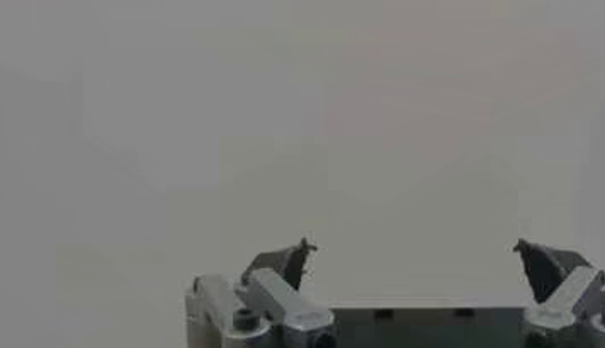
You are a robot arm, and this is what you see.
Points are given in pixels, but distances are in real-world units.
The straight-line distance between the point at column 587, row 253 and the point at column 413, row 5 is sixteen inches.
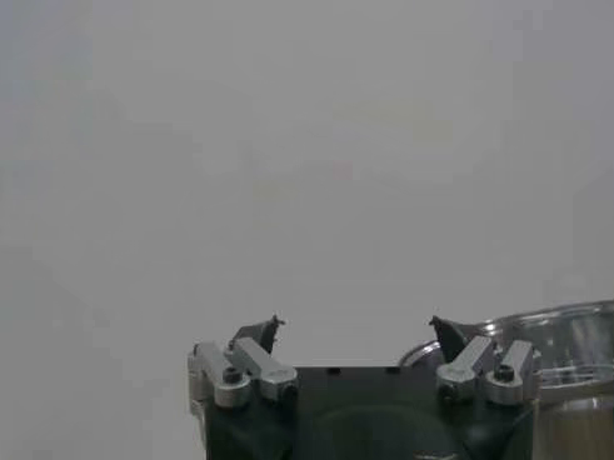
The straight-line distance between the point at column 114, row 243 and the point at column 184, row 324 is seven inches.
